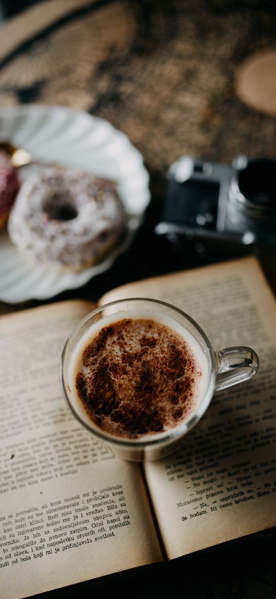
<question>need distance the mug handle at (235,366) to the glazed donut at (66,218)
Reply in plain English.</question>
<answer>19.6 cm</answer>
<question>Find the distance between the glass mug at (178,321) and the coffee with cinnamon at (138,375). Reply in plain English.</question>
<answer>It's about 4.2 cm.</answer>
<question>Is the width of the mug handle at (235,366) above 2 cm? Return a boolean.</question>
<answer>true</answer>
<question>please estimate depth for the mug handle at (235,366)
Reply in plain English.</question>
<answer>Close to 38.0 cm.</answer>
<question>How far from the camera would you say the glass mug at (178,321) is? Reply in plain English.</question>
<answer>It's roughly 40.2 cm from the lens.</answer>
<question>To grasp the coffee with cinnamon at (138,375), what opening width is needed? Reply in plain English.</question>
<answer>About 7.9 cm, judging by the image.</answer>
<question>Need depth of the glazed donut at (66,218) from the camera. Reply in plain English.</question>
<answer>I'd estimate 50.8 cm.</answer>
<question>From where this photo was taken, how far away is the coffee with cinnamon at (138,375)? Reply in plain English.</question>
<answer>The coffee with cinnamon at (138,375) sits about 38.8 cm away.</answer>
